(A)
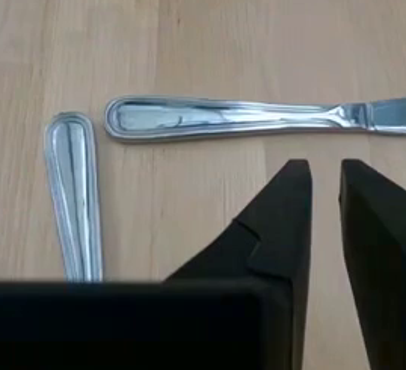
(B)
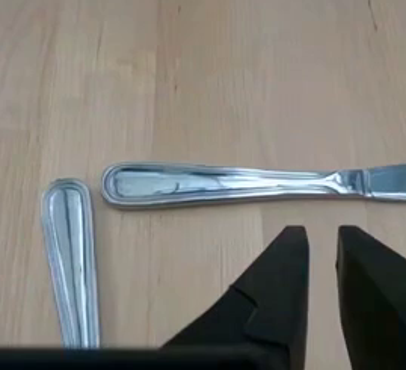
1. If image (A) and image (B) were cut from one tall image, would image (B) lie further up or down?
Up
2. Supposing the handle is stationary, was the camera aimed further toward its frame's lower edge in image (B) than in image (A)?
No
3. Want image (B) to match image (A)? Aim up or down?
Down
